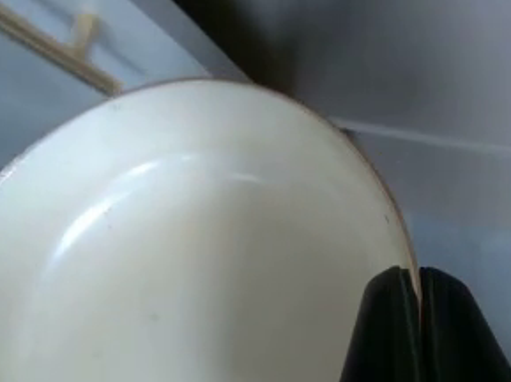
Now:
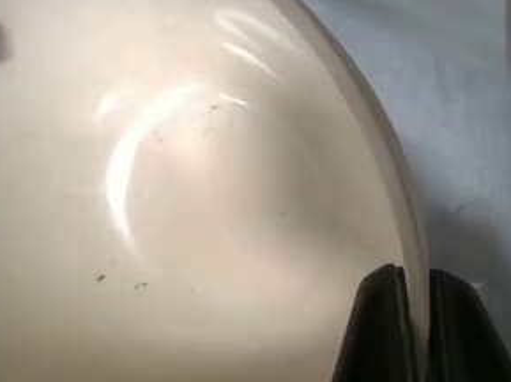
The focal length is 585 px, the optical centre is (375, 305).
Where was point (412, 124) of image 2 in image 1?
hidden
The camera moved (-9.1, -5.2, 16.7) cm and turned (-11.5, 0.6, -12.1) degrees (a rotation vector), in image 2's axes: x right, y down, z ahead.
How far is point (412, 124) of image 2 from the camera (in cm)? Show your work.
In image 1: hidden, so can't triangulate
Depth: about 68.2 cm
